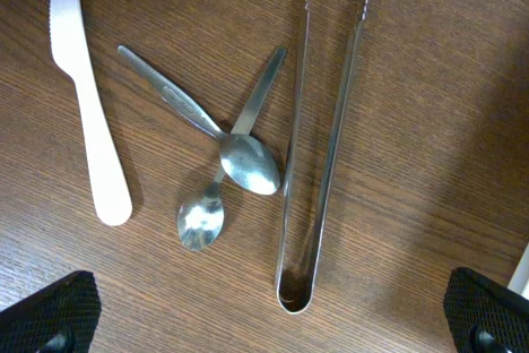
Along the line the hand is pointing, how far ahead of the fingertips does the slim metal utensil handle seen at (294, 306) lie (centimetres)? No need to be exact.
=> 10 cm.
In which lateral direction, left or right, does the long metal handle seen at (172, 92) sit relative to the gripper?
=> Left.
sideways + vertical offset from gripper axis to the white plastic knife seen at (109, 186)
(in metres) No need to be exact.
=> 0.10 m left and 0.04 m down.
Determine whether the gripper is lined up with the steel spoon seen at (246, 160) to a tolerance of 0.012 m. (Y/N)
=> N.
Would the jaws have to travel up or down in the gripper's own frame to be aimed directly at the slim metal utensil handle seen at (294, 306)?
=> Down.
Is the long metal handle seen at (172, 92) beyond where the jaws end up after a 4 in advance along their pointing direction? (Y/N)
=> Y.
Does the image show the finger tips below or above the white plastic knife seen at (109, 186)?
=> Below.
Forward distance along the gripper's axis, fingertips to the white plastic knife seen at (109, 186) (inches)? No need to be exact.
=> 5 in.
